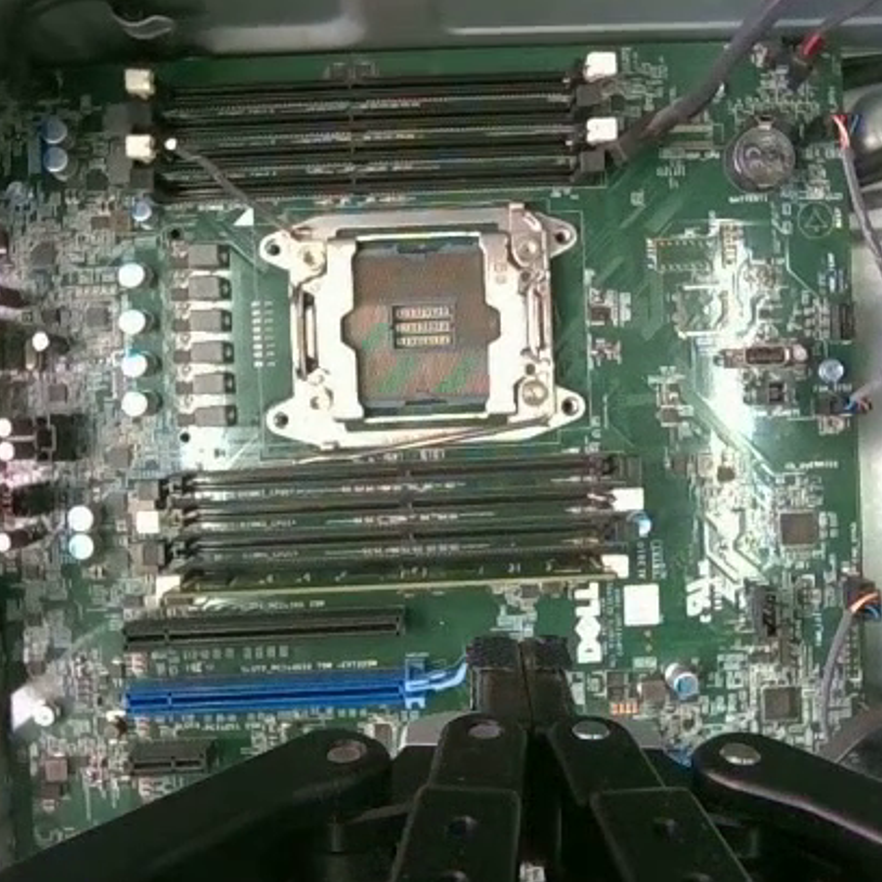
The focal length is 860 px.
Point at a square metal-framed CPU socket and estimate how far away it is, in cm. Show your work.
Position in the image: (425, 304)
Endpoints: (291, 334), (551, 321)
Apparent size = √((551 − 291)² + (334 − 321)²) = 260 px
Physical size ≈ 8.4 cm
Depth = focal length × physical size ÷ apparent size = 860 × 8.4 ÷ 260 = 27.8 cm
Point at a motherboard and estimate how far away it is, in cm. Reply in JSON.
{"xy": [375, 375], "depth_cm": 27.7}
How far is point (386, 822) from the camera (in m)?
0.095
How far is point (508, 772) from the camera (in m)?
0.096
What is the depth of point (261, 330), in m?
0.278
